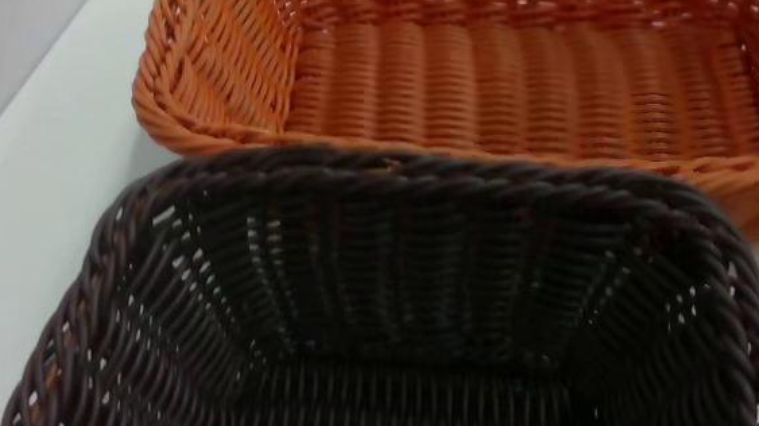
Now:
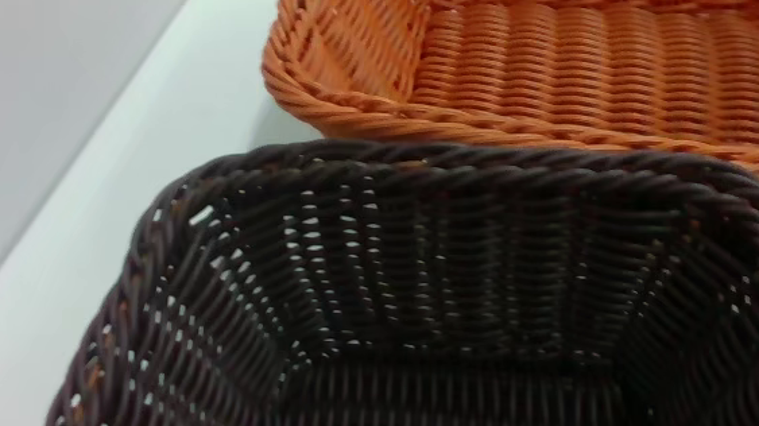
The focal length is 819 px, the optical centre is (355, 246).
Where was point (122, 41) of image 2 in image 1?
out of view
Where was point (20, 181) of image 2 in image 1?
out of view
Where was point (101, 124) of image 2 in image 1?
out of view
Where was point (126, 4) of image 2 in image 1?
[2, 17]
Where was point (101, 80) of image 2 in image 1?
out of view
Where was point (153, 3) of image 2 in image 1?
[32, 15]
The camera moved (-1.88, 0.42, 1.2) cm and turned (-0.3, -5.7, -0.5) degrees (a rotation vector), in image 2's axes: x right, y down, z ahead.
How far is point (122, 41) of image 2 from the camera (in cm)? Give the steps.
Match in image 1: out of view, so can't triangulate
Estimated depth ~ 44.7 cm
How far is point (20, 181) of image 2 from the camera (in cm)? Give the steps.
Match in image 1: out of view, so can't triangulate
Estimated depth ~ 39.7 cm
